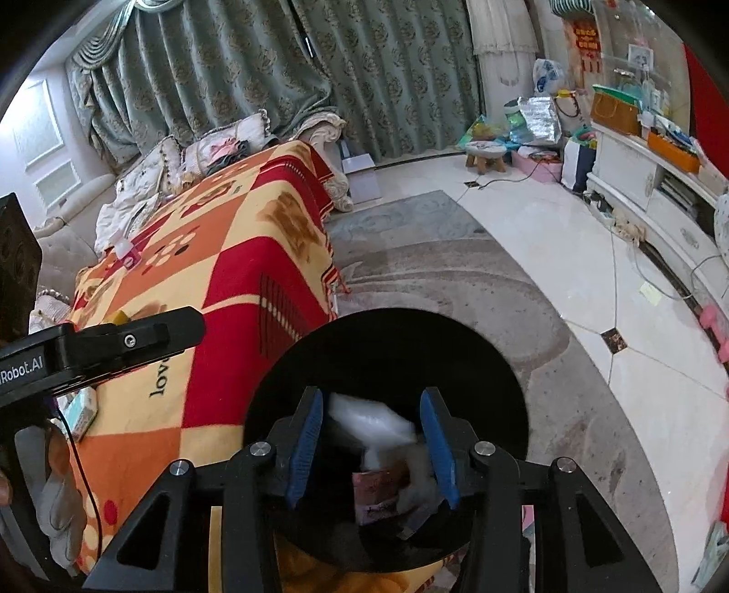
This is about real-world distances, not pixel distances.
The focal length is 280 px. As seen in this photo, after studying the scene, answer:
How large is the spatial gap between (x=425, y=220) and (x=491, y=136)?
99.2 cm

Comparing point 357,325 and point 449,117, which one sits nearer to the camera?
point 357,325

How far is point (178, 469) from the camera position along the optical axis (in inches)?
2.42

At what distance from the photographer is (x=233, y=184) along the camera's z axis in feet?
2.040

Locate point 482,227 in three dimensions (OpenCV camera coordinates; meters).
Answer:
(0.470, -0.393, 1.032)

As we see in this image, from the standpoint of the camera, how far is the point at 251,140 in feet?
3.890

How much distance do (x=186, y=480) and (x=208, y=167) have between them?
1.572m

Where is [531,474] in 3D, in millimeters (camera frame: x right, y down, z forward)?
(49, 44, 64)

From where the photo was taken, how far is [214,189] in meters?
0.662

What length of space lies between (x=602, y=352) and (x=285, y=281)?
813mm

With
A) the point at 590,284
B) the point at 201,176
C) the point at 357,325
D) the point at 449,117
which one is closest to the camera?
the point at 357,325

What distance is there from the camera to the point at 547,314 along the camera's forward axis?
0.711 metres

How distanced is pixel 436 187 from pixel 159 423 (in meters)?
1.524

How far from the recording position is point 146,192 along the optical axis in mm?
1245

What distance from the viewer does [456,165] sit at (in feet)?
5.045

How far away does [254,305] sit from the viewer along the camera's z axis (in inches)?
10.42

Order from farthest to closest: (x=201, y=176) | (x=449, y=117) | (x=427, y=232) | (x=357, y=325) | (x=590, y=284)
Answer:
1. (x=449, y=117)
2. (x=201, y=176)
3. (x=427, y=232)
4. (x=590, y=284)
5. (x=357, y=325)

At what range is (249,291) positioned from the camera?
0.276m

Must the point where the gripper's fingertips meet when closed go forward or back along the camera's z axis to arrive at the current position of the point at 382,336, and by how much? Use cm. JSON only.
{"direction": "forward", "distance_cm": 10.6}

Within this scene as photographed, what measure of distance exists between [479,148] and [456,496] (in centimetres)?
173.7

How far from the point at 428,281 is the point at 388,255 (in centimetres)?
21.5

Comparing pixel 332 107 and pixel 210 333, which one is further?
pixel 332 107

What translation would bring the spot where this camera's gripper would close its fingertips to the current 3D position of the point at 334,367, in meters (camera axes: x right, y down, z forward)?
(-0.029, 0.001, 0.112)

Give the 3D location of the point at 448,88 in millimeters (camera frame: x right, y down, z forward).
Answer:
(587, -1694, 1425)

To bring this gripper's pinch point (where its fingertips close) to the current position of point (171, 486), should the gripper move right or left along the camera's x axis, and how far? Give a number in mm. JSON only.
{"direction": "left", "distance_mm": 56}

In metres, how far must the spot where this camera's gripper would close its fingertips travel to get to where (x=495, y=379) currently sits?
0.105

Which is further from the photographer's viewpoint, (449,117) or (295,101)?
(449,117)
